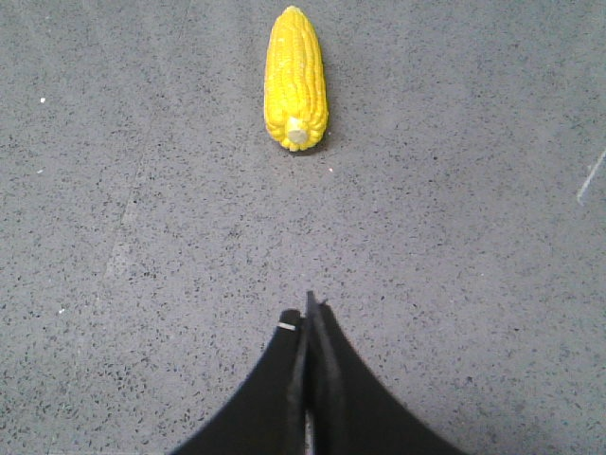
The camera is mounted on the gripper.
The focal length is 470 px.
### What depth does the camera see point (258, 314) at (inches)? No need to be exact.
About 12 inches.

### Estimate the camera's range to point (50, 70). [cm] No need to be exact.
That's 45 centimetres.

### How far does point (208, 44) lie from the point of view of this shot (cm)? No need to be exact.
Point (208, 44) sits about 47 centimetres away.

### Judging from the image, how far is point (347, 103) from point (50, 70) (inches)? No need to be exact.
Somewhere around 11 inches.

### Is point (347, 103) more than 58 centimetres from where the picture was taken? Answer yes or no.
No

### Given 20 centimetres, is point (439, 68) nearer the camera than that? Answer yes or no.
No

